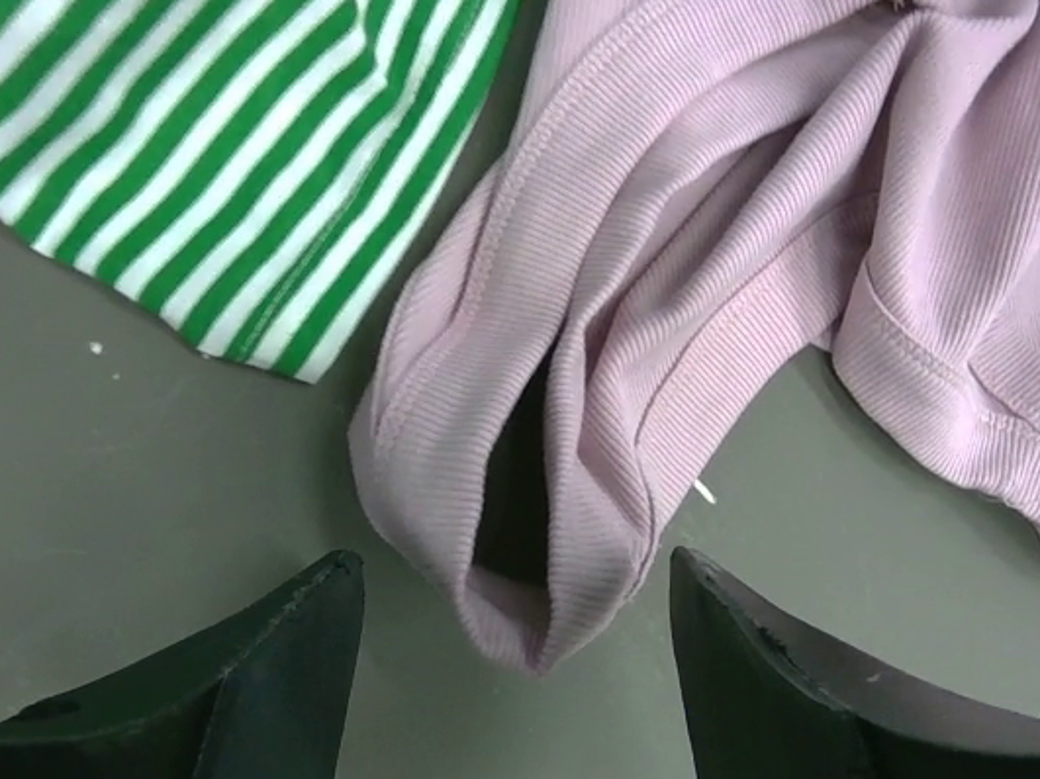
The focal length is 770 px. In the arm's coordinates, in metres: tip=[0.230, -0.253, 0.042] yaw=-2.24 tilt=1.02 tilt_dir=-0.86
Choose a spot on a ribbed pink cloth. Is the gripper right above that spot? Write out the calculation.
Ribbed pink cloth: pixel (735, 184)
Going straight down, the gripper lands at: (494, 569)
Gap right in the picture ≈ 0.058 m
Gap up in the picture ≈ 0.091 m
Picture right, in the arm's axes = (cos(yaw), sin(yaw)) = (cos(-2.24), sin(-2.24)) = (-0.620, -0.784)
Picture up, in the arm's axes = (-sin(yaw), cos(yaw)) = (0.784, -0.620)
Move = gap right · picture right + gap up · picture up = 0.058 · (-0.620, -0.784) + 0.091 · (0.784, -0.620) = (0.035, -0.102) m
Goal = tip + move = (0.230, -0.253) + (0.035, -0.102) = (0.265, -0.355) m
Length of the move = √(0.035² + (-0.102)²) = 0.108 m
Lined up (within 0.02 m)? 0.108 ≥ 0.02, so no
